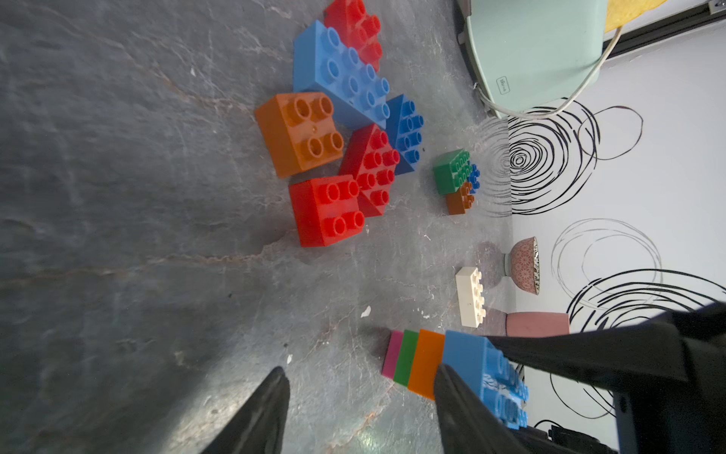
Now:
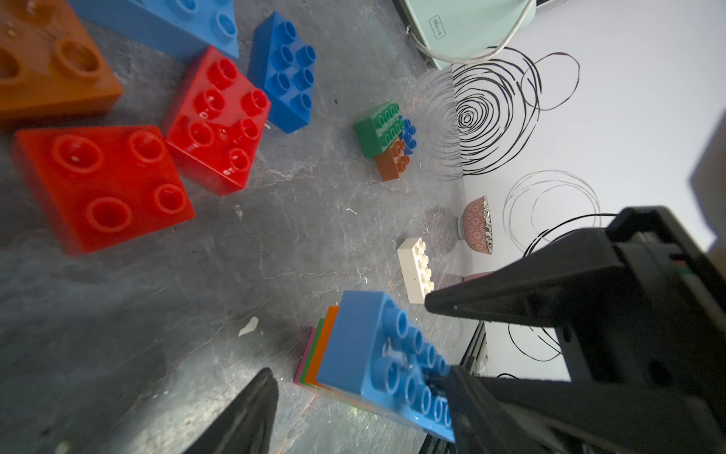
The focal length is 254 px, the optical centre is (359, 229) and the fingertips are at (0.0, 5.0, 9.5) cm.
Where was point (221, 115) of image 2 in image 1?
[376, 167]
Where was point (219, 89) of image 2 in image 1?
[374, 150]
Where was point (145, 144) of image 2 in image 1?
[351, 187]
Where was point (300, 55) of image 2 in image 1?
[415, 122]
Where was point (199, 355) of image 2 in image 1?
[343, 323]
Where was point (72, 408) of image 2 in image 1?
[294, 336]
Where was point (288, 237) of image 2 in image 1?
[390, 252]
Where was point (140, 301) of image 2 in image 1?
[323, 280]
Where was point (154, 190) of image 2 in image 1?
[354, 214]
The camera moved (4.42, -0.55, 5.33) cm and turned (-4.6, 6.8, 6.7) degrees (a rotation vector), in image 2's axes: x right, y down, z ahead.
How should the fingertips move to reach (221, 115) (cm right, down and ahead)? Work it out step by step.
Same point in image 1: (376, 167)
Lens distortion: small
With the camera's turn undone = (376, 167) rotated by (4.6, -6.8, -6.7) degrees = (337, 145)
Disparity in x = 337 - 221 = 116 px
Pixels from centre = 337 - 359 = -22 px
Depth = (focal length * move right - pixels from centre * move ahead) / disparity = (254 * 4.42 - (-22) * 5.33) / 116 = (1122.68 - (-117.26)) / 116 = 1239.94 / 116 = 10.7 cm
Right of the camera ~ -5.8 cm
Down from the camera ~ -4.5 cm
Offset = (right, down, depth) - fingertips = (-5.8, -4.5, 10.7) - (0.0, 5.0, 9.5) = (-5.8, -9.5, 1.2) cm
Between the fingers? no
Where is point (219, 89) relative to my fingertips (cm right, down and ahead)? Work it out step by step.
Same point in image 1: (374, 150)
Lens distortion: small
With the camera's turn undone = (374, 150) rotated by (4.6, -6.8, -6.7) degrees = (333, 127)
Disparity in x = 333 - 219 = 114 px
Pixels from centre = 333 - 359 = -26 px
Depth = (focal length * move right - pixels from centre * move ahead) / disparity = (254 * 4.42 - (-26) * 5.33) / 114 = (1122.68 - (-138.58)) / 114 = 1261.26 / 114 = 11.1 cm
Right of the camera ~ -6.2 cm
Down from the camera ~ -5.8 cm
Offset = (right, down, depth) - fingertips = (-6.2, -5.8, 11.1) - (0.0, 5.0, 9.5) = (-6.2, -10.8, 1.6) cm
Between the fingers? no
